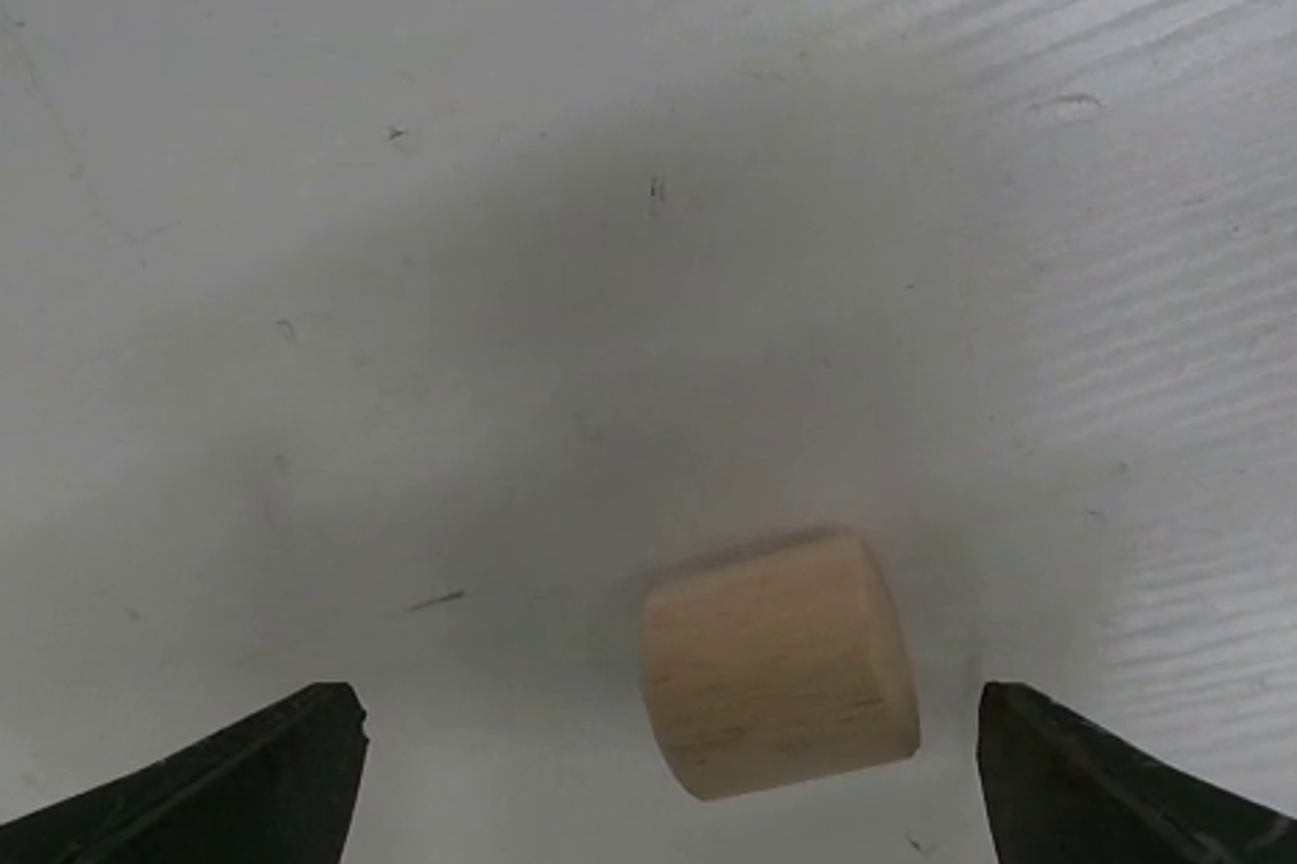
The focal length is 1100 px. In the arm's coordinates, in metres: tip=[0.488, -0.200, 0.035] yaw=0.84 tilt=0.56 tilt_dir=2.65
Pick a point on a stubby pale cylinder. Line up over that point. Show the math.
Stubby pale cylinder: at (772, 655)
Going straight down, the gripper lands at: (661, 705)
Error right in the picture ≈ 0.016 m
Error up in the picture ≈ 0.013 m
Picture right, in the arm's axes = (cos(yaw), sin(yaw)) = (cos(0.84), sin(0.84)) = (0.667, 0.745)
Picture up, in the arm's axes = (-sin(yaw), cos(yaw)) = (-0.745, 0.667)
Move = error right * picture right + error up * picture up = 0.016 * (0.667, 0.745) + 0.013 * (-0.745, 0.667) = (0.001, 0.021) m
New position = tip + move = (0.488, -0.200) + (0.001, 0.021) = (0.489, -0.179) m
Length of the move = sqrt(0.001^2 + 0.021^2) = 0.021 m
Already lined up (within 0.02 m)? 0.021 >= 0.02, so no
